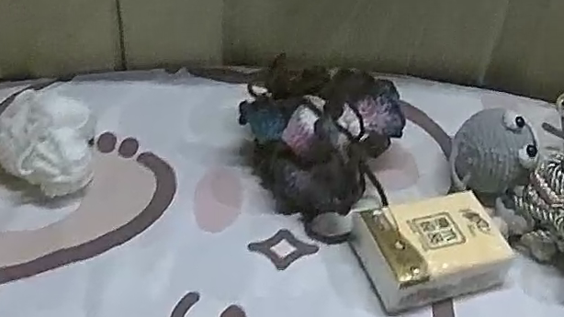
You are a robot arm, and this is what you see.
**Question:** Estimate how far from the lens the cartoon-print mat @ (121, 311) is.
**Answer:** About 332mm.

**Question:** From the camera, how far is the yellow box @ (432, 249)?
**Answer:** About 339mm.

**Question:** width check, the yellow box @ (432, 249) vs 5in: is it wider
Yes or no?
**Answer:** No.

